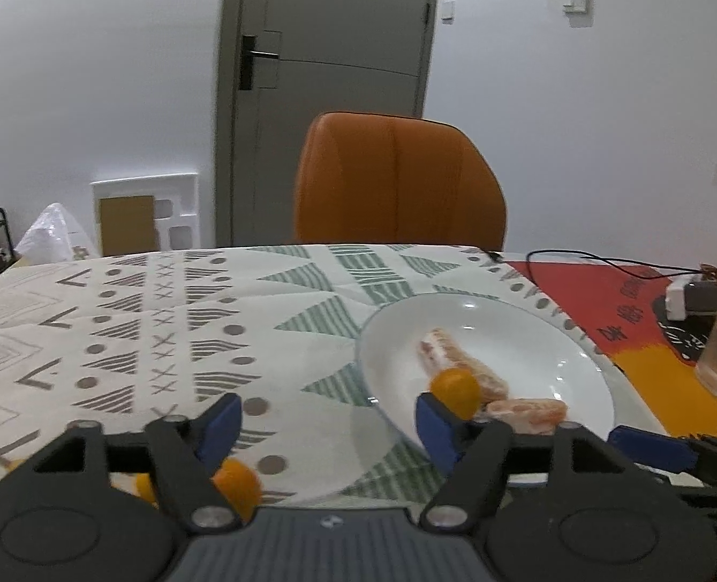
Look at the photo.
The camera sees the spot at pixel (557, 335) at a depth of 32.6cm.
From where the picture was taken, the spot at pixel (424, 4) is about 138.7cm away.
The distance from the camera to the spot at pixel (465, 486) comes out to 6.9cm.
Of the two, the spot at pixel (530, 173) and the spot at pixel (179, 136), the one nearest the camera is the spot at pixel (530, 173).
